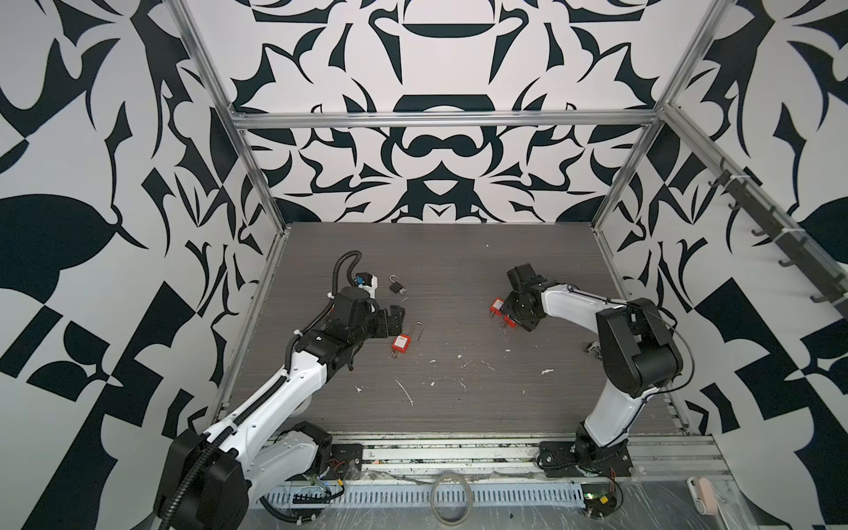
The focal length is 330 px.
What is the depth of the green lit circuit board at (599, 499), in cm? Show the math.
Edges: (582, 501), (616, 497)
True size ≈ 7.1 cm
Size in the image = √((616 - 582)² + (501 - 497)²) = 34 px
Depth = focal length × true size / size in the image = 330 × 7.1 / 34 = 68.9 cm
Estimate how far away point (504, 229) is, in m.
1.280
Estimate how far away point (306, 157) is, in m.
1.080
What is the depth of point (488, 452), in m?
0.770
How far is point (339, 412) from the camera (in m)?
0.832
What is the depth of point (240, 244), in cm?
104.1
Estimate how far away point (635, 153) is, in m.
1.039
